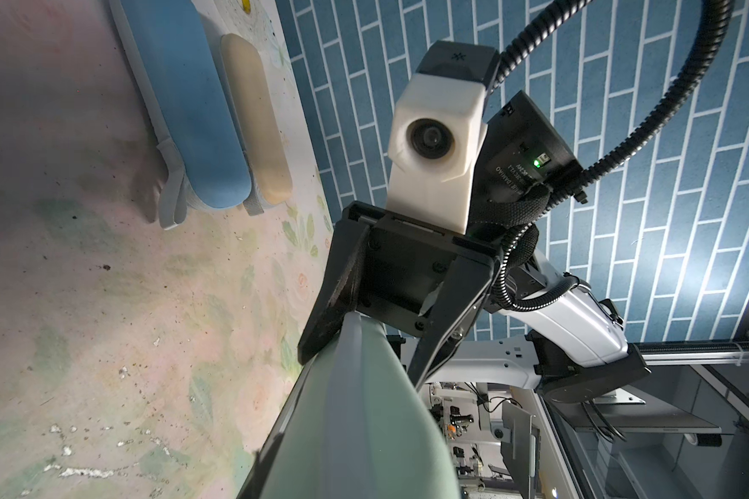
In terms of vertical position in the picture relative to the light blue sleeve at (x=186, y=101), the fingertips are further down.
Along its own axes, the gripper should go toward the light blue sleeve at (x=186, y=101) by 138 mm to the left and 100 mm up.
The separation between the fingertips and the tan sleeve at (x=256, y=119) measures 342 mm.
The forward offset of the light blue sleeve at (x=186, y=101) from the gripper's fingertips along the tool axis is 213 mm.
